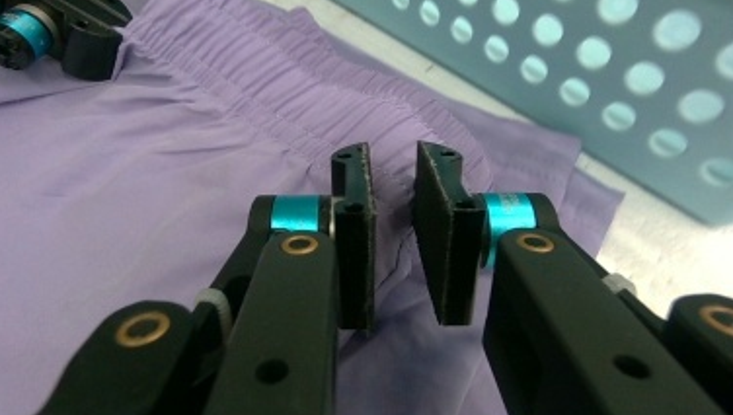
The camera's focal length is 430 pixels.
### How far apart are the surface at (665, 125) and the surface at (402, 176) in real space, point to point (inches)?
3.1 inches.

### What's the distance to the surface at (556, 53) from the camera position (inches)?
5.2 inches.

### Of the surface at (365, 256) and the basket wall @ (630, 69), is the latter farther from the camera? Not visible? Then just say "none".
Yep.

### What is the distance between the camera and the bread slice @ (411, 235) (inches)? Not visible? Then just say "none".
none

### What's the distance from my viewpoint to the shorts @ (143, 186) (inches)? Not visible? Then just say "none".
5.4 inches.

